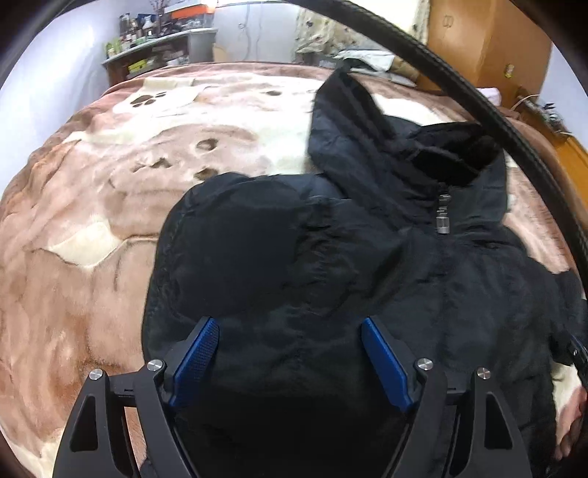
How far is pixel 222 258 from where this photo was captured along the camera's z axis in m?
0.121

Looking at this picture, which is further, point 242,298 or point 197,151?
point 197,151

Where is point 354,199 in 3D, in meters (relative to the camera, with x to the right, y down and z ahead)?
(0.055, -0.050, 0.188)

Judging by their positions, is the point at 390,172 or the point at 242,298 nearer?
the point at 242,298

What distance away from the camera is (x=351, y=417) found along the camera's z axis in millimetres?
94

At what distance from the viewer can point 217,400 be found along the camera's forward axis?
9.5 cm

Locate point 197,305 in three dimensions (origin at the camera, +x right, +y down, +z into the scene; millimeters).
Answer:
(-53, 27, 118)

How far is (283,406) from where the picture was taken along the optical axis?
9.6 centimetres

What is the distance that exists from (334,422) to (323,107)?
0.988 ft

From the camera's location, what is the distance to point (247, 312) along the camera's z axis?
11.9 centimetres

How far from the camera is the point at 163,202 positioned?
0.213 metres

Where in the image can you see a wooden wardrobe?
[485, 40]

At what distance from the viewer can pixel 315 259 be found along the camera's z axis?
12.7 cm

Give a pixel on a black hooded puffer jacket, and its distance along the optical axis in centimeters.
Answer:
(368,265), 12.8 centimeters

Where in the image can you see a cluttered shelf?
[158,40]

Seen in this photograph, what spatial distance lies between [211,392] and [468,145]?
0.380 meters

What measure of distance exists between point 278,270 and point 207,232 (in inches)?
1.85

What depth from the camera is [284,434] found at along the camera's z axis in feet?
0.297
